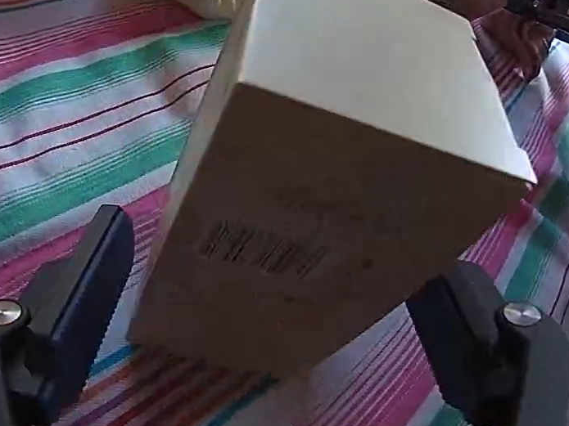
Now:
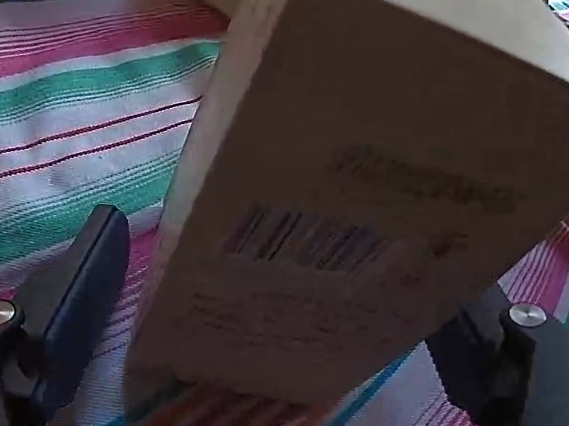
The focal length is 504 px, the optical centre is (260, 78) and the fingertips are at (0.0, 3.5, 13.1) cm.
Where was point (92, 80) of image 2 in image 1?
[67, 81]
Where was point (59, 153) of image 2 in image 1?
[40, 147]
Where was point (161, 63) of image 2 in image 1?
[129, 59]
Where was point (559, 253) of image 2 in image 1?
[509, 221]
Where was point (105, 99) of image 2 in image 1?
[78, 97]
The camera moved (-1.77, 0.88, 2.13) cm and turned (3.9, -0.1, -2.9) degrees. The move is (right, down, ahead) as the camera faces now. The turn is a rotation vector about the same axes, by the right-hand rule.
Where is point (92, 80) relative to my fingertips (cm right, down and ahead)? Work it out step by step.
Same point in image 1: (67, 81)
Lens distortion: too large to triangulate
Depth ≈ 16.5 cm
Right of the camera ≈ -5.7 cm
Down from the camera ≈ 0.1 cm
Offset = (right, down, depth) - fingertips = (-5.7, 0.1, 16.5) - (0.0, 3.5, 13.1) = (-5.7, -3.4, 3.4) cm
If I closed now, would that point be between the fingertips? no
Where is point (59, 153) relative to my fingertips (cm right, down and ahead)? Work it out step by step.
Same point in image 1: (40, 147)
Lens distortion: too large to triangulate
Depth ≈ 13.6 cm
Right of the camera ≈ -5.8 cm
Down from the camera ≈ 2.1 cm
Offset = (right, down, depth) - fingertips = (-5.8, 2.1, 13.6) - (0.0, 3.5, 13.1) = (-5.8, -1.4, 0.5) cm
If I closed now, would that point be between the fingertips? no
